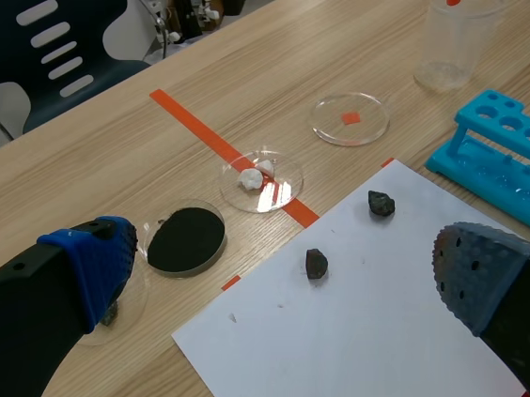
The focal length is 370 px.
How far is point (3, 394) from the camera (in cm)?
7.0
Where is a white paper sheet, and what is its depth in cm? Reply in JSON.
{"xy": [342, 375], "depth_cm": 28.5}
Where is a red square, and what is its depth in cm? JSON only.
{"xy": [350, 118], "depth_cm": 44.6}
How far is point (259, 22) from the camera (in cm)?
60.4
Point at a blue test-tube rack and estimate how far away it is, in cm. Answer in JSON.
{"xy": [493, 153], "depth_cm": 37.3}
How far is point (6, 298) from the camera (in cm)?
7.0
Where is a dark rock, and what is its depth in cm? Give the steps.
Pixel: (317, 264)
Edges: (316, 249), (316, 280)
Apparent size = 280 − 249 = 31 px
Real size ≈ 2.8 cm
Depth = focal length × real size ÷ apparent size = 370 × 2.8 ÷ 31 = 33.4 cm
